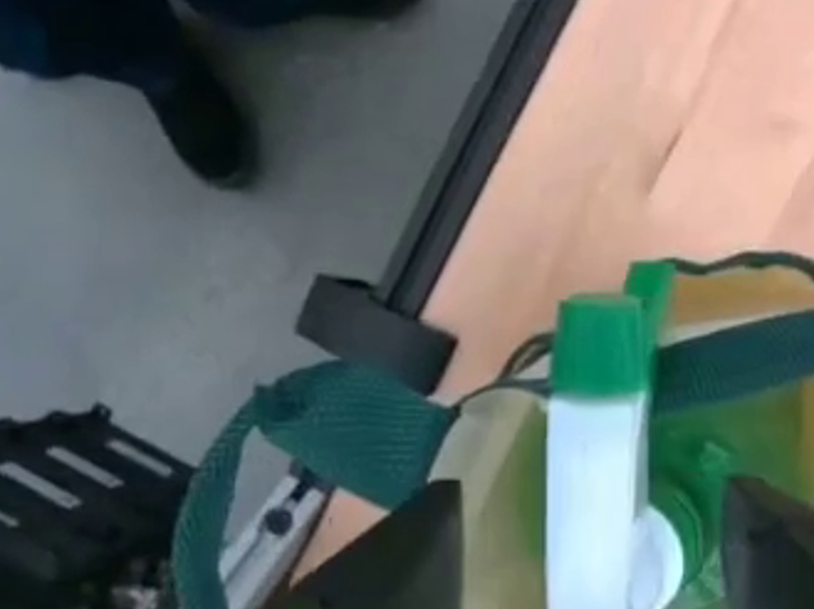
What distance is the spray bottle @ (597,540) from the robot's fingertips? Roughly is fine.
1 cm
